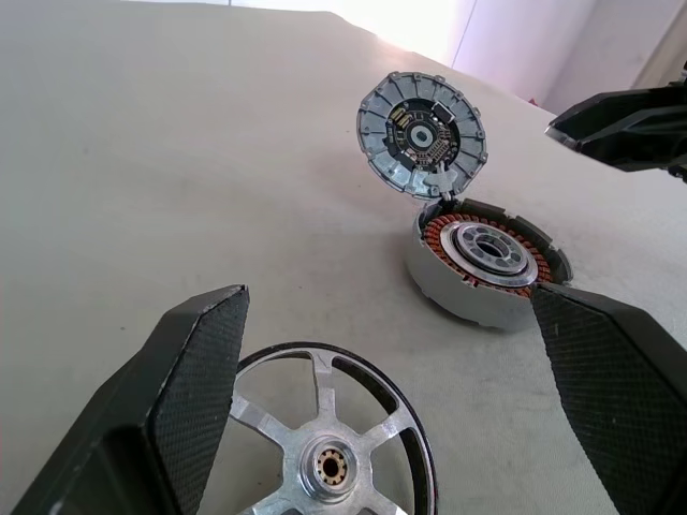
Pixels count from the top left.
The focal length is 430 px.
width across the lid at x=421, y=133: 7.7 centimeters
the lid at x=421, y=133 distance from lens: 25.2 centimeters
